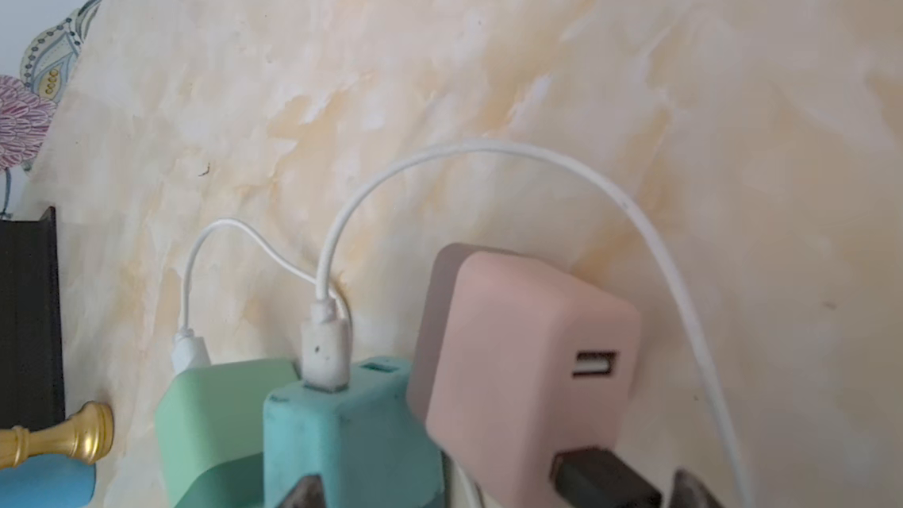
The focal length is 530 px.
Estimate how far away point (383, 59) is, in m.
0.18
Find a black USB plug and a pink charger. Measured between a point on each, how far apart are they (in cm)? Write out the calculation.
Black USB plug: at (606, 486), depth ≈ 8.9 cm
Pink charger: at (528, 381), depth ≈ 9.7 cm
Offset across the image ≈ 1.9 cm
Depth offset = 9.7 - 8.9 = 0.8 cm
Straight-line distance = √(offset across the image² + depth offset²) = √(1.9² + 0.8²) = 2.1 cm
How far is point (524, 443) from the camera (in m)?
0.10
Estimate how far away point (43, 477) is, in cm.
26.7
